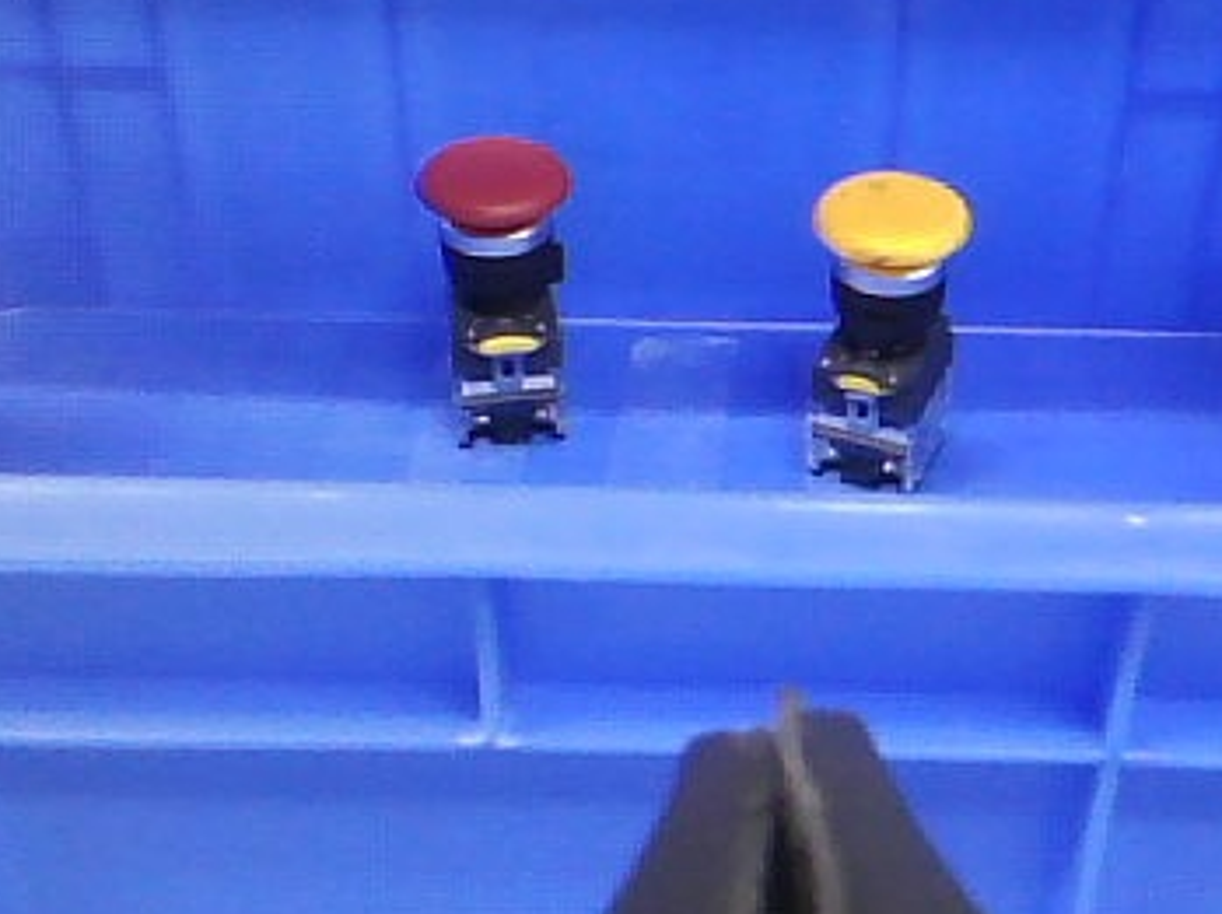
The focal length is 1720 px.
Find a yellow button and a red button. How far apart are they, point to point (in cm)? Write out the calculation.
Yellow button: pixel (891, 222), depth ≈ 42.0 cm
Red button: pixel (495, 183), depth ≈ 43.5 cm
Gap in the image plane ≈ 9.9 cm
Depth gap = 43.5 - 42.0 = 1.5 cm
Straight-line distance = √(gap in the image plane² + depth gap²) = √(9.9² + 1.5²) = 10.0 cm
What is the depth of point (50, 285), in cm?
51.3
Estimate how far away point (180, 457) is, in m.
0.462
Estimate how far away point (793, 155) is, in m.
0.489
